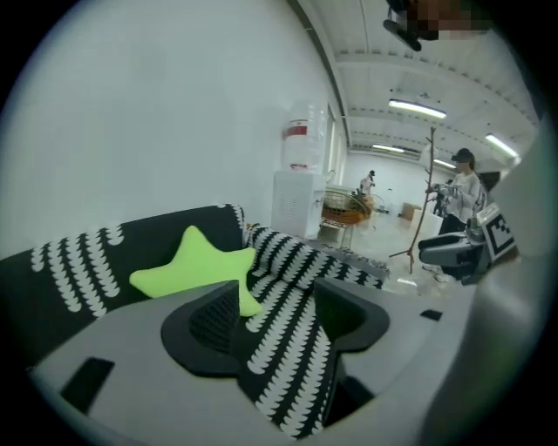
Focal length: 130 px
Now find how far pixel (187, 152) is from pixel (210, 165). Report lengths in cm. 11
Pixel (161, 245) is how far from pixel (330, 314) (cm)? 44
Depth to pixel (330, 314), please. Report lengths in cm. 7
